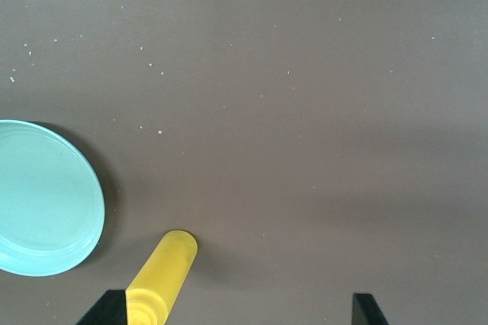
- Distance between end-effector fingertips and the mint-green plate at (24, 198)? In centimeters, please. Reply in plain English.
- Around 42.9 cm, I'd say.
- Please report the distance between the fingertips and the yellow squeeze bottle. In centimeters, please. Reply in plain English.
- That's about 23.5 cm.
